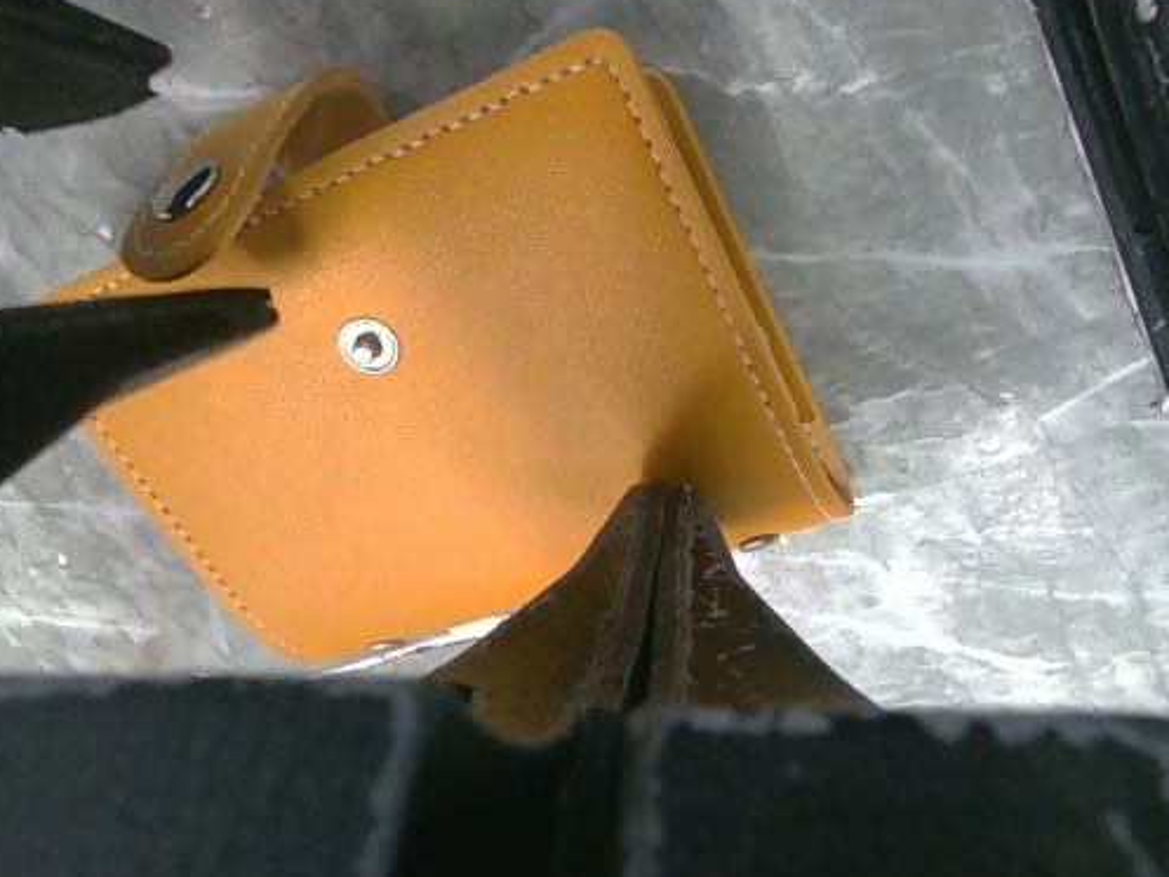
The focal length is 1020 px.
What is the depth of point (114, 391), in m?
0.10
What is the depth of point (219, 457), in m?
0.15
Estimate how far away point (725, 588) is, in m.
0.10
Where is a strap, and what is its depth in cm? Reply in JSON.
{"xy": [236, 165], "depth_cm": 12.8}
